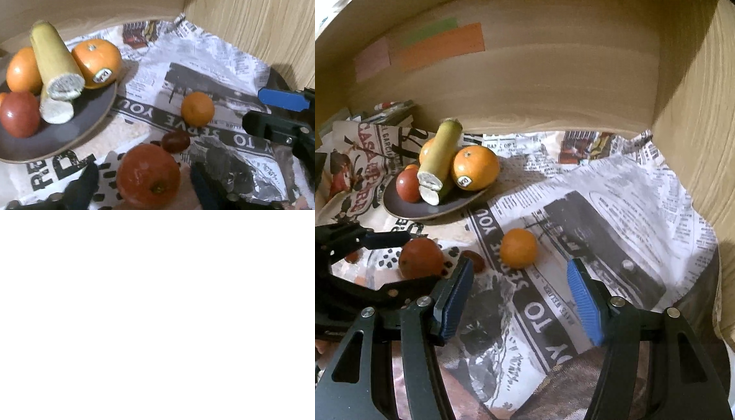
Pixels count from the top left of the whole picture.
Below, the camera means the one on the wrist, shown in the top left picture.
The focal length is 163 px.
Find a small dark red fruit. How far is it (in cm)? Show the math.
Position in the image: (175, 140)
Opposite edges: (169, 131), (182, 152)
Span in the image = √((182 − 169)² + (152 − 131)²) = 25 px
Physical span ≈ 2.2 cm
Depth = focal length × physical span / span in the image = 163 × 2.2 / 25 = 14.3 cm
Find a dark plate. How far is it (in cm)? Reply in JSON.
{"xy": [82, 129], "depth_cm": 14.4}
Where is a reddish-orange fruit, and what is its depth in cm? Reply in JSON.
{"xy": [149, 177], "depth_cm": 9.4}
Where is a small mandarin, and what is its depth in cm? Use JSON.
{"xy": [197, 109], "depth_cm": 15.7}
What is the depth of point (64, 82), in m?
0.120
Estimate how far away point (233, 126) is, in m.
0.175
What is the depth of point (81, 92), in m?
0.190
